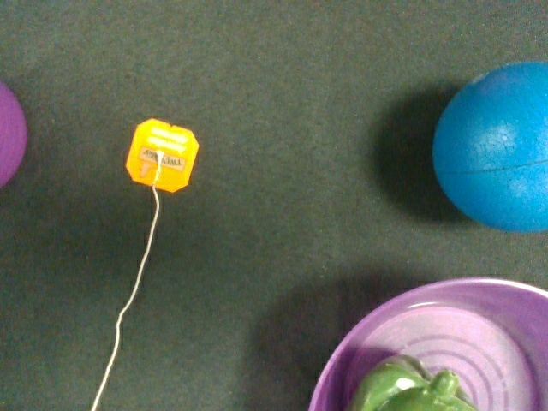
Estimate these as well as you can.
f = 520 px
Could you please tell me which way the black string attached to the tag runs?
The string is actually whitish, and it runs from the tag down toward the bottom of the photo.
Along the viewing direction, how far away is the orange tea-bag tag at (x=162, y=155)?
The depth is 8.8 in.
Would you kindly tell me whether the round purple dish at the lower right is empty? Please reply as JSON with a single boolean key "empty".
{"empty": false}
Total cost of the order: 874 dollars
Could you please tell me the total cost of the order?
874 dollars
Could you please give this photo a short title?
Assorted colourful objects on dark surface
